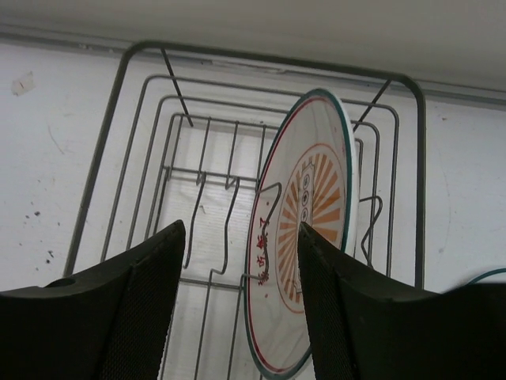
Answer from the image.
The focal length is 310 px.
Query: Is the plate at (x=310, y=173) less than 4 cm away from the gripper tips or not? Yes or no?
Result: no
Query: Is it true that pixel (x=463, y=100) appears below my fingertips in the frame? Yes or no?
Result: no
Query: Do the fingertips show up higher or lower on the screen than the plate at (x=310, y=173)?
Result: lower
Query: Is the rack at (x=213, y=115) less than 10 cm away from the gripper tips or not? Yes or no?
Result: no
